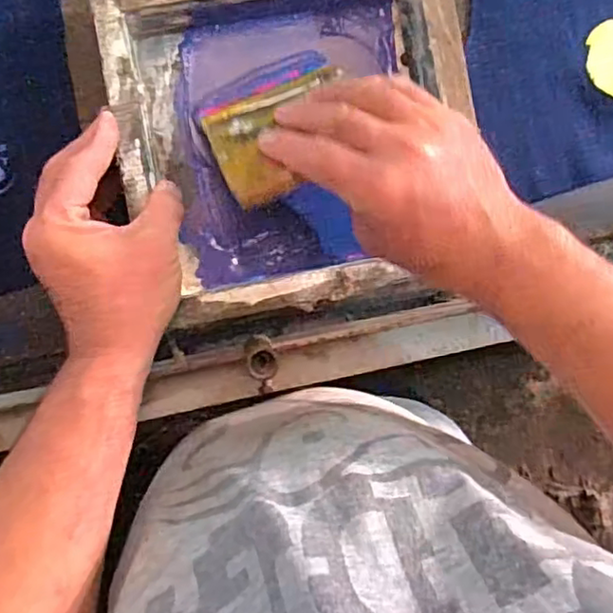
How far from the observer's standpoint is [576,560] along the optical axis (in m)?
0.292

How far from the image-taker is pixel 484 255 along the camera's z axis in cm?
35.5

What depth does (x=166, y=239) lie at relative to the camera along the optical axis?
379 mm

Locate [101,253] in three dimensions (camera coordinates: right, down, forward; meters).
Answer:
(-0.118, -0.031, 0.355)

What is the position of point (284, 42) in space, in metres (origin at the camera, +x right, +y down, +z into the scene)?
(-0.017, -0.195, 0.447)

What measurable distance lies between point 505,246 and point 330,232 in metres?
0.142

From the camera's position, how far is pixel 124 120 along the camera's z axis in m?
0.391

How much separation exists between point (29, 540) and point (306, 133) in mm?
272

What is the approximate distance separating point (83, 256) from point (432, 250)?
195 millimetres

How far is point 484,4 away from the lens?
18.36 inches

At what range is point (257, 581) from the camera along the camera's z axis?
0.321 m

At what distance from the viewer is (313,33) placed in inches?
17.67

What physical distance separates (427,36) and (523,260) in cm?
17.2

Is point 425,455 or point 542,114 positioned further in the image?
point 542,114

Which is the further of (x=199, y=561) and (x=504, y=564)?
(x=199, y=561)

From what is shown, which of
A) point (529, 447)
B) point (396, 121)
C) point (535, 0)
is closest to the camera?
point (396, 121)

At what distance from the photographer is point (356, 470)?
1.209ft

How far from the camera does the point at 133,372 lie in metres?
0.371

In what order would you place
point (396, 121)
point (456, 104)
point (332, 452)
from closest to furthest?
point (396, 121), point (332, 452), point (456, 104)

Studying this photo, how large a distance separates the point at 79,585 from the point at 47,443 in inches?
3.10

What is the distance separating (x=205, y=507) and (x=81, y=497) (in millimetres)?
71

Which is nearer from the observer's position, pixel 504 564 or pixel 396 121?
pixel 504 564

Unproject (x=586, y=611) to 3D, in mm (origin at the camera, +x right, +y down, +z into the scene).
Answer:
(108, 117, 265)
